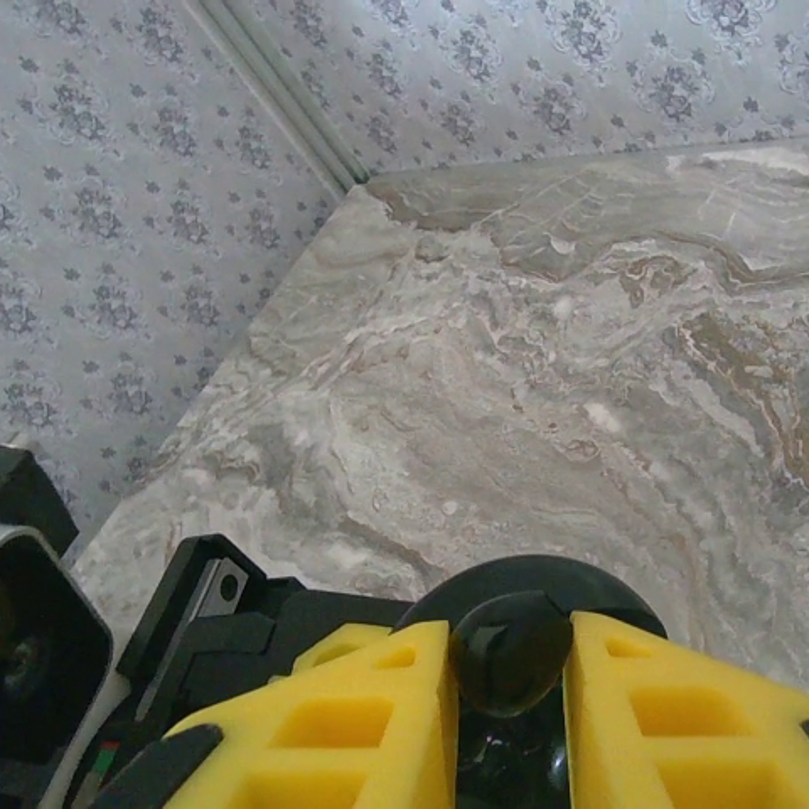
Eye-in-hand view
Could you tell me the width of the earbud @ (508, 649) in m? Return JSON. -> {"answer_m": 0.016}
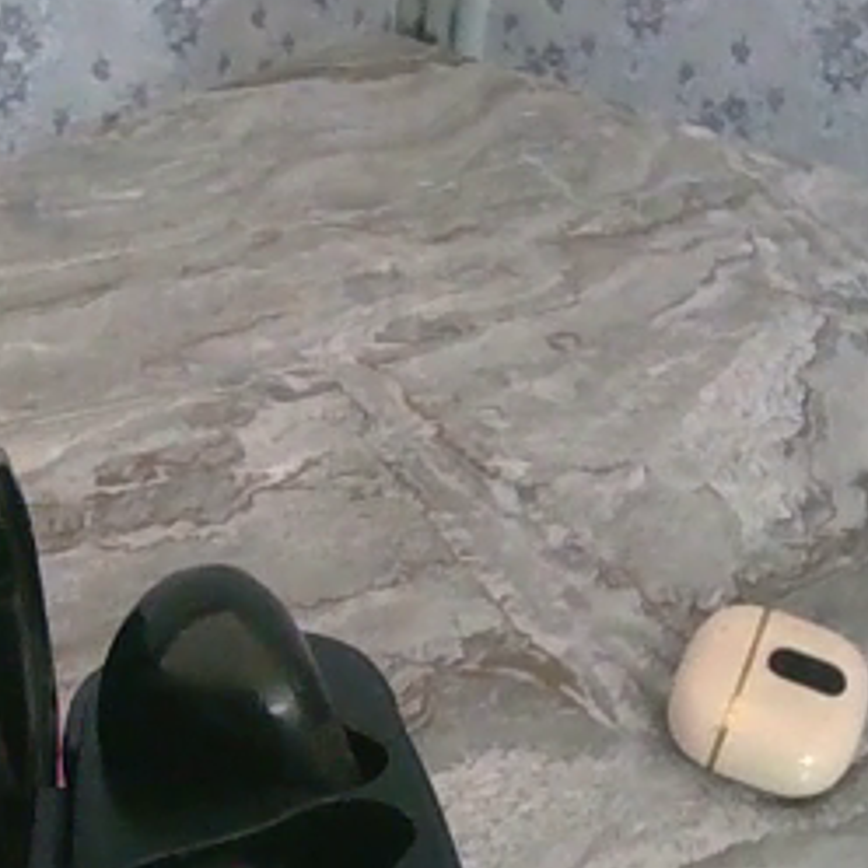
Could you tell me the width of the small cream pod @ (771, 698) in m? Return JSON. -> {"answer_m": 0.044}
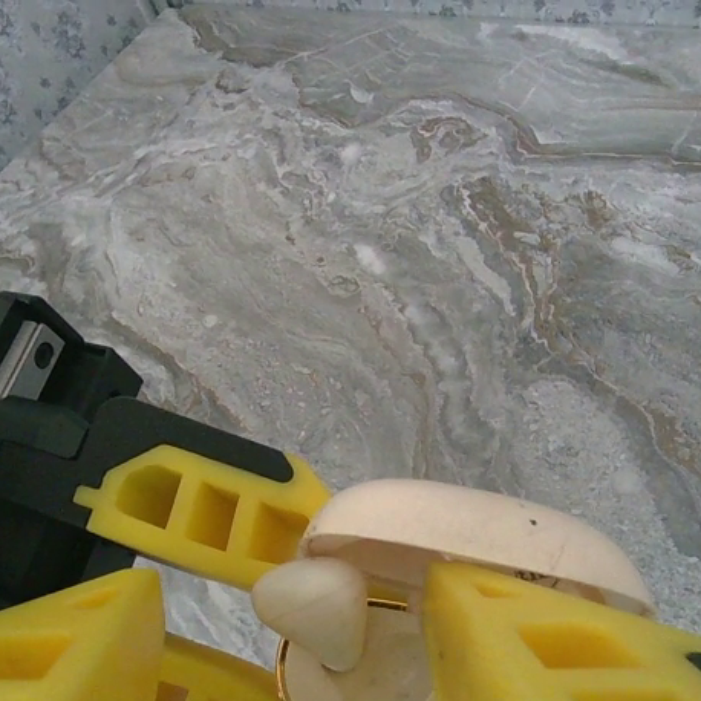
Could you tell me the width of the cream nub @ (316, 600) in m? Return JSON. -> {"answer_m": 0.017}
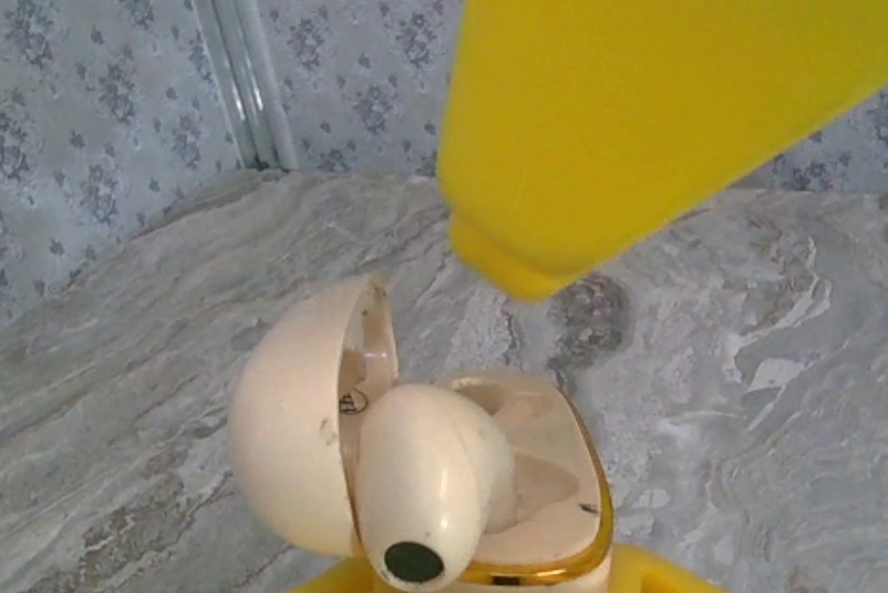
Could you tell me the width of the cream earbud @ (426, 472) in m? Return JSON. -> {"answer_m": 0.014}
